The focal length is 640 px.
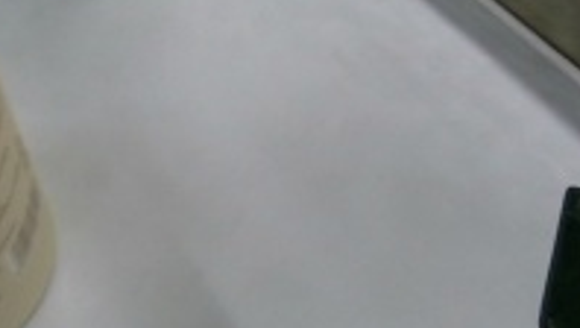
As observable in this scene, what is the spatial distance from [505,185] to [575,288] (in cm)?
13.4

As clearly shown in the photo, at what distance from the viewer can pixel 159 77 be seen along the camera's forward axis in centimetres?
22.9

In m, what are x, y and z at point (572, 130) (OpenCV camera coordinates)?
(0.093, -0.011, 0.235)

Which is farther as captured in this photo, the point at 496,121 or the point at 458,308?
the point at 496,121

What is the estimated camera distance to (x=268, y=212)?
20.4 centimetres

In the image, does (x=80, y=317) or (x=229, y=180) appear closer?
(x=80, y=317)

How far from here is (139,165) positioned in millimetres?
208

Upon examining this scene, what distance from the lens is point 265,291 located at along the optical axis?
189mm

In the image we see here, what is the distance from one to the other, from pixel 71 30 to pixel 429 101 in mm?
135

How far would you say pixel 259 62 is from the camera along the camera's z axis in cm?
23.8

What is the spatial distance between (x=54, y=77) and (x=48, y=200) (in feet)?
0.181

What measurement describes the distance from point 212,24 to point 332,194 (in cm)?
8.5

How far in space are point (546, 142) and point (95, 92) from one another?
0.509ft

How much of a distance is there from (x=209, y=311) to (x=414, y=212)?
72 millimetres

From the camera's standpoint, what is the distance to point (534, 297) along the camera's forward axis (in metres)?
0.199

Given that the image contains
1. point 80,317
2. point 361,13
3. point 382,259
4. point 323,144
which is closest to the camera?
point 80,317

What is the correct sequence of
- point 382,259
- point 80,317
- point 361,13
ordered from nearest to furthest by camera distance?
1. point 80,317
2. point 382,259
3. point 361,13

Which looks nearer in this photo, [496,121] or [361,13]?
[496,121]

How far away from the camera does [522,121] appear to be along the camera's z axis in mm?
235

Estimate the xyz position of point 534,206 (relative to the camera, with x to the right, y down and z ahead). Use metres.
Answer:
(0.075, 0.013, 0.216)

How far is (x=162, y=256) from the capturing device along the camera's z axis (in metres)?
0.191

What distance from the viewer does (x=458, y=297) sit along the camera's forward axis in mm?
196

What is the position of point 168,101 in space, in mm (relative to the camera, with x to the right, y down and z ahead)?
(-44, -23, 224)
